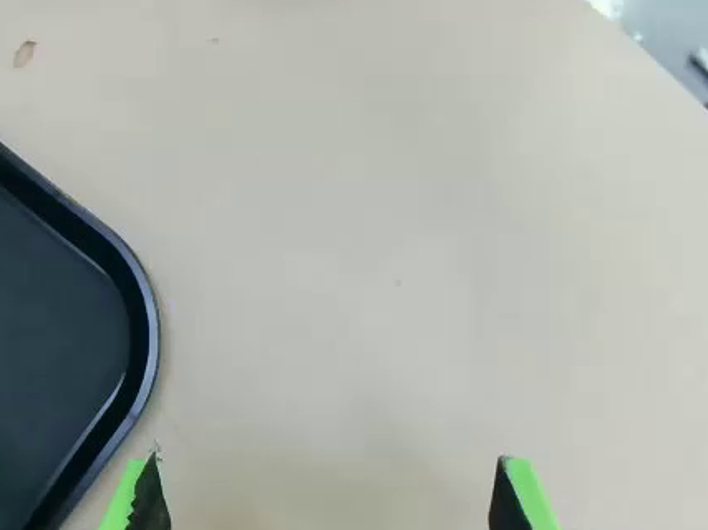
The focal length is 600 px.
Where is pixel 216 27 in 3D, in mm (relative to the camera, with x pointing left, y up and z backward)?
(67, 119, -279)

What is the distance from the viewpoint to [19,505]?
0.693ft

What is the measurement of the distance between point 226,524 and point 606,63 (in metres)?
0.32

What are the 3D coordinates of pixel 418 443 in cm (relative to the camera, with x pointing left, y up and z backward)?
(-2.9, -7.7, -25.3)

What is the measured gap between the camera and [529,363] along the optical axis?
0.27 m

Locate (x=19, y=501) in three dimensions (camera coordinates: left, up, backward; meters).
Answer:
(0.140, -0.098, -0.212)

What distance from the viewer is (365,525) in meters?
0.24

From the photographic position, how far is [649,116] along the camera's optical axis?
1.049 feet

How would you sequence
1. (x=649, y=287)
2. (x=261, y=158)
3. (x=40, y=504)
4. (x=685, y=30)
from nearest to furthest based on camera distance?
(x=40, y=504) → (x=261, y=158) → (x=649, y=287) → (x=685, y=30)

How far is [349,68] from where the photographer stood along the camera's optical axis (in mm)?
287

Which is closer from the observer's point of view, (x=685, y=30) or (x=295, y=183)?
(x=295, y=183)

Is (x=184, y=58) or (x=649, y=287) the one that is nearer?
(x=184, y=58)

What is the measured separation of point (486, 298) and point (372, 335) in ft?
0.19

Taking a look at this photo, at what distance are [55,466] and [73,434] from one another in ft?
0.05

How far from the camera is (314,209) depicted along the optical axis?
10.52 inches

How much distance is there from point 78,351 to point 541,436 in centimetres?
21.0

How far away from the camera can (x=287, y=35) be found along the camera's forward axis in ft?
0.94

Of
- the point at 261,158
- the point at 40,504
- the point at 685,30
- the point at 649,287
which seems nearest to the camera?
the point at 40,504

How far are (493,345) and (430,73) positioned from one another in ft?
0.45

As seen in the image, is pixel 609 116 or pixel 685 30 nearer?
pixel 609 116

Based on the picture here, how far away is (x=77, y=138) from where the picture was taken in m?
0.25

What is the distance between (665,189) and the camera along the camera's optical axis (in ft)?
1.02

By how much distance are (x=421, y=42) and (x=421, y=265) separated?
12.0 cm
